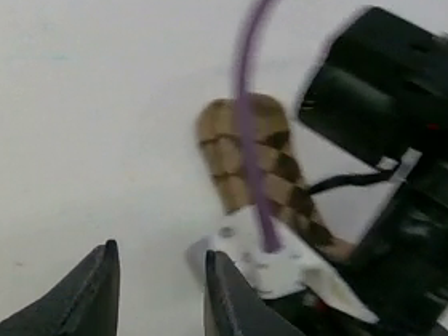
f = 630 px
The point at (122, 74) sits 20.4 in from the camera.
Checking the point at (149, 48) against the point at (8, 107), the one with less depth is the point at (8, 107).
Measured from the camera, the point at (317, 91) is 12.7 in away.
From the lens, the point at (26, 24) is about 19.9 in away.
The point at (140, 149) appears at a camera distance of 19.1 in.
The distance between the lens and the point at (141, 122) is 19.6 in.
